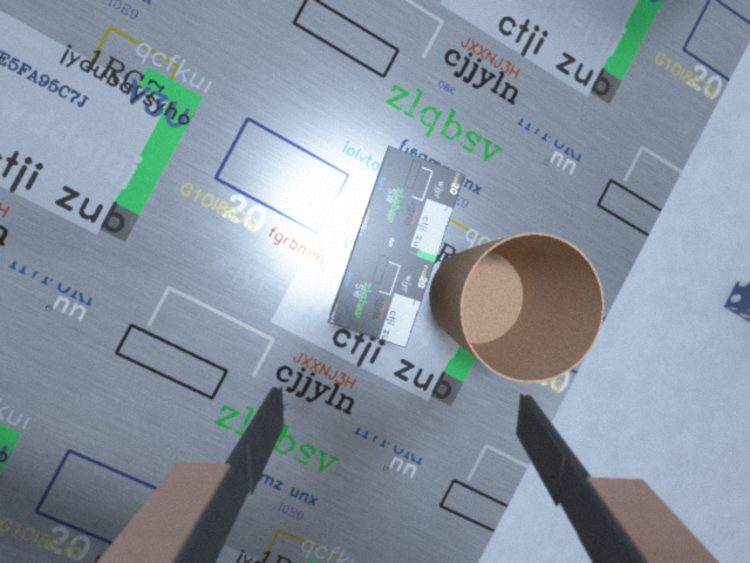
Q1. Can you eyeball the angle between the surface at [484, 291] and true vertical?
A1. 90 degrees

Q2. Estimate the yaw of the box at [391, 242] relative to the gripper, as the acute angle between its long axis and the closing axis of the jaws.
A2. 72 degrees

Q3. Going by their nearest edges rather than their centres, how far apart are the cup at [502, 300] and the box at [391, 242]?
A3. 15 mm

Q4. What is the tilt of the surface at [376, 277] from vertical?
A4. 90 degrees

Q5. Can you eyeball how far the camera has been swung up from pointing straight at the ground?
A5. 6 degrees

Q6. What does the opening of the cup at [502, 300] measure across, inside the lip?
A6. 92 mm

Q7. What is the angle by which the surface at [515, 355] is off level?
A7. 87 degrees

